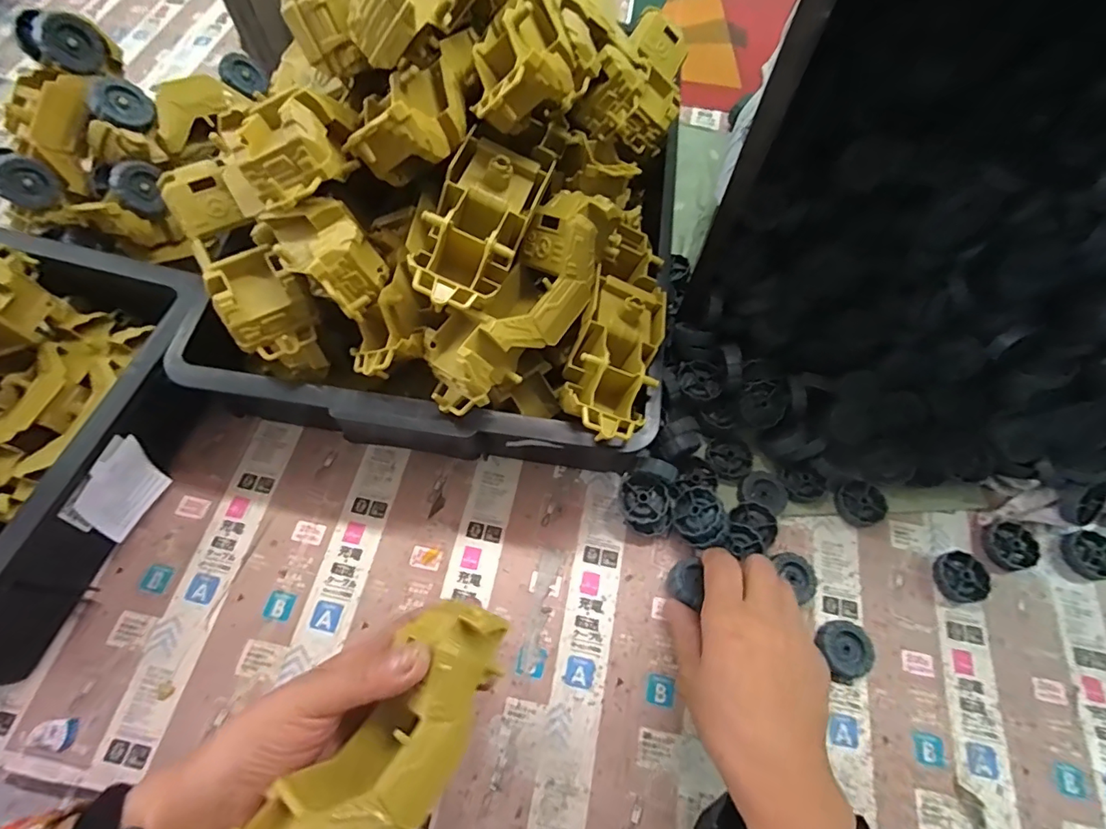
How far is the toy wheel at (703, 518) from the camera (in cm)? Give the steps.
Edges: (700, 487), (700, 549)
True span ≈ 4.9 cm
Span in pixels = 549 - 487 = 62 px
Focal length ≈ 510 px
Distance = focal length * true span / span in pixels = 510 * 4.9 / 62 = 40.3 cm
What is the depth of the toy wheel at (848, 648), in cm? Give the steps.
Edges: (832, 620), (860, 678)
True span ≈ 4.9 cm
Span in pixels = sqrt((860 - 832)^2 + (678 - 620)^2) = 64 px
Distance = focal length * true span / span in pixels = 510 * 4.9 / 64 = 39.0 cm
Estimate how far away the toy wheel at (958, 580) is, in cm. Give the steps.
Edges: (932, 577), (990, 577)
True span ≈ 4.7 cm
Span in pixels = 990 - 932 = 58 px
Distance = focal length * true span / span in pixels = 510 * 4.7 / 58 = 41.3 cm
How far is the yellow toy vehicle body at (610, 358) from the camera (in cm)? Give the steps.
Edges: (656, 286), (601, 441)
True span ≈ 11.3 cm
Span in pixels = sqrt((656 - 601)^2 + (441 - 286)^2) = 164 px
Distance = focal length * true span / span in pixels = 510 * 11.3 / 164 = 35.1 cm
